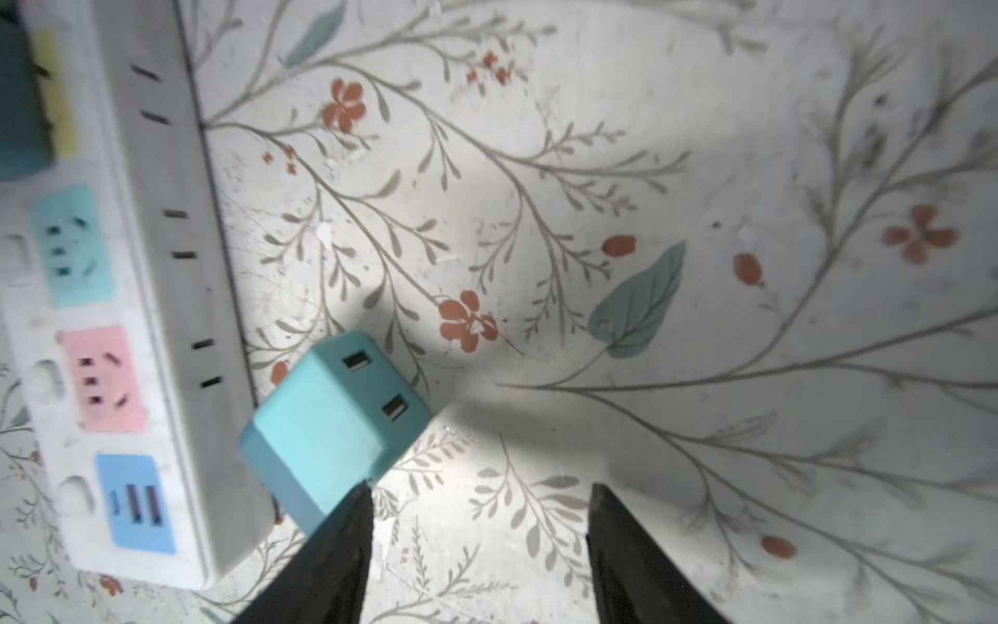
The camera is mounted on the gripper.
For the hand to aim right at the teal plug located at (x=341, y=419), up or down according to its camera?

In the wrist camera frame, the gripper points at the teal plug located at (x=341, y=419) by going up.

Can you tell me how I should move the hand, sideways, vertically and forward or back, to get to the white power strip?

The end effector reaches the white power strip with its fingertips after moving 0.113 m left, 0.035 m up and 0.037 m forward.

What's the remaining forward stroke to the teal plug located at (x=341, y=419)?

The axial distance from the jaws to the teal plug located at (x=341, y=419) is 0.013 m.

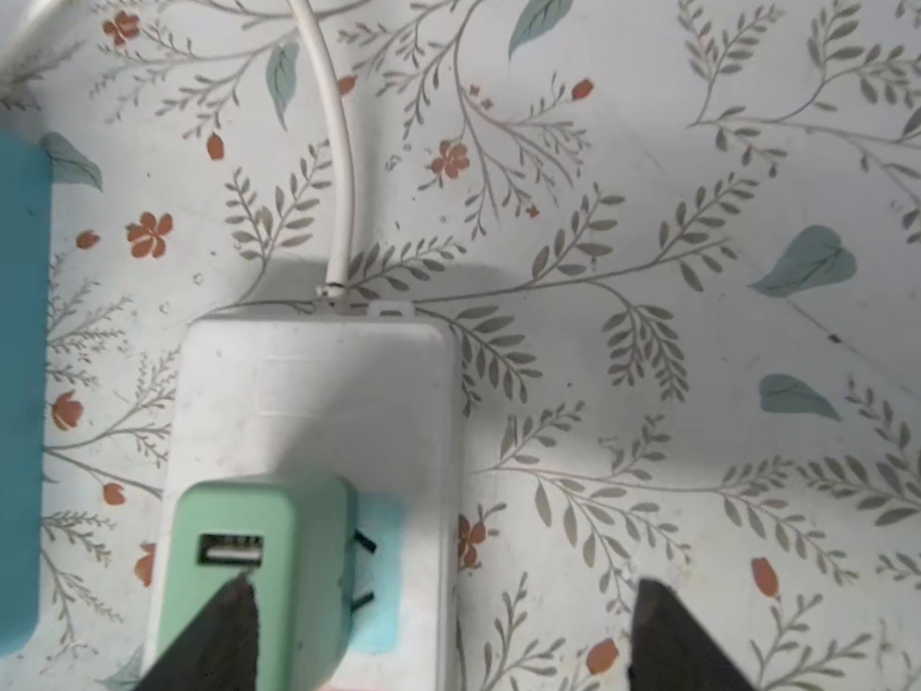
What's the remaining forward stroke to the mint-green USB charger plug located at (x=270, y=527)?

The axial distance from the jaws to the mint-green USB charger plug located at (x=270, y=527) is 0.018 m.

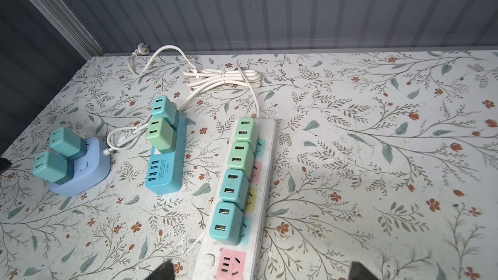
What's the remaining forward stroke to the teal plug located at (x=67, y=143)?

The axial distance from the jaws to the teal plug located at (x=67, y=143) is 0.269 m.

